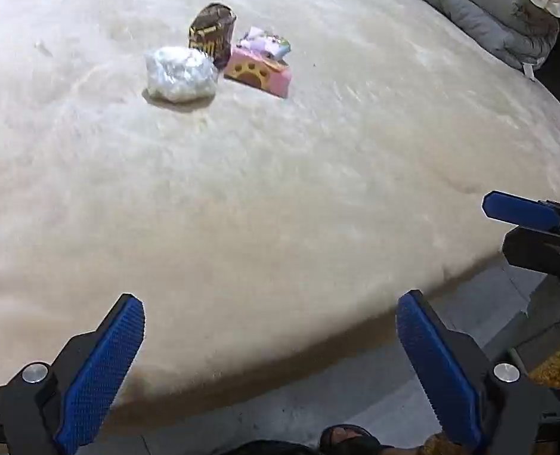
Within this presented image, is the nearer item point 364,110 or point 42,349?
point 42,349

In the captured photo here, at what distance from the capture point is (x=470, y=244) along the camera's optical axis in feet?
0.995

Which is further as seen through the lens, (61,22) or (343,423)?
(343,423)

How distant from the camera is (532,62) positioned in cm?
106.3

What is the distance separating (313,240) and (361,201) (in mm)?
65

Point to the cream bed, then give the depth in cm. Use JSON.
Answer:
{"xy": [92, 191], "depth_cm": 19.4}

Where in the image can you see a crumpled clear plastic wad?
(180, 74)

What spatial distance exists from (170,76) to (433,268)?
0.249 m

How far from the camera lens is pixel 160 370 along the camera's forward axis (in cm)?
15.4

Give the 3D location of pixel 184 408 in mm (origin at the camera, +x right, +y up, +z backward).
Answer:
(-49, -96, -173)

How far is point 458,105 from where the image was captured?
52.0cm

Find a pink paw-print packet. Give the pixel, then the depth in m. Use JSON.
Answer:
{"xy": [259, 74], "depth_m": 0.318}

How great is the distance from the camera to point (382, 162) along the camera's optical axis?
1.063ft

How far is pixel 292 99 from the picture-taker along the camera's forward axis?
13.19 inches

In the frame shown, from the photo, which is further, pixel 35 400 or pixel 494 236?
pixel 494 236

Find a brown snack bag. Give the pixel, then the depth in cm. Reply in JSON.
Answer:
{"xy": [213, 33], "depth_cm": 28.1}

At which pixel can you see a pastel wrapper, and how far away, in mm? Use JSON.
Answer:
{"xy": [268, 41], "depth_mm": 342}

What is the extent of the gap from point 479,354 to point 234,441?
0.603 meters

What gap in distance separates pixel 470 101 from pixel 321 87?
14.25 inches

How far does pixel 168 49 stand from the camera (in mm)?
256

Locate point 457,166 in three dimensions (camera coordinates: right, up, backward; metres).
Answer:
(0.203, 0.068, -0.384)

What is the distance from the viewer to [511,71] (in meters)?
0.941
